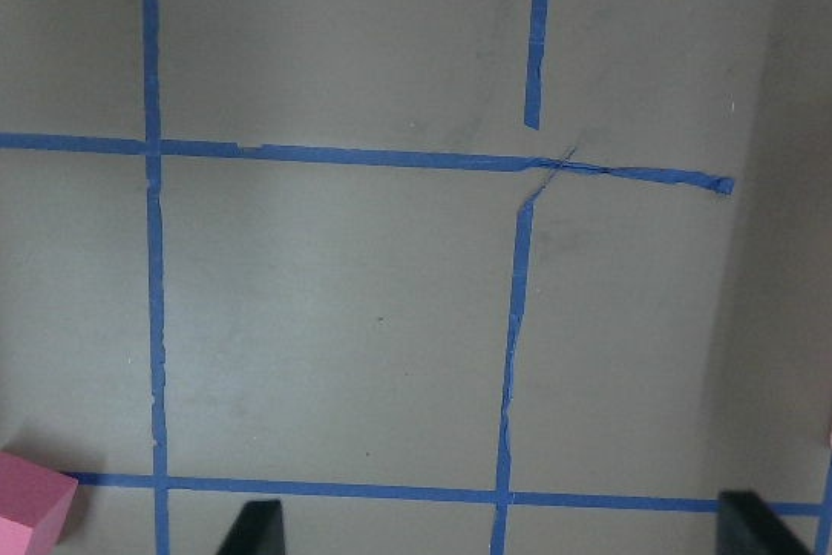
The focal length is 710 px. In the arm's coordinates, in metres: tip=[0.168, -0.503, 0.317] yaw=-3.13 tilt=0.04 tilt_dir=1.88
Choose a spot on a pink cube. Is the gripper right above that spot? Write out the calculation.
Pink cube: pixel (8, 506)
Going straight down, the gripper lands at: (459, 276)
Error right in the picture ≈ -0.293 m
Error up in the picture ≈ -0.134 m
Picture right, in the arm's axes = (cos(yaw), sin(yaw)) = (cos(-3.13), sin(-3.13)) = (-1.000, -0.012)
Picture up, in the arm's axes = (-sin(yaw), cos(yaw)) = (0.012, -1.000)
Move = error right × picture right + error up × picture up = -0.293 × (-1.000, -0.012) + (-0.134) × (0.012, -1.000) = (0.291, 0.138) m
Target = tip + move = (0.168, -0.503) + (0.291, 0.138) = (0.459, -0.365) m
Distance to move = √(0.291² + 0.138²) = 0.322 m
Lined up (within 0.02 m)? 0.322 ≥ 0.02, so no
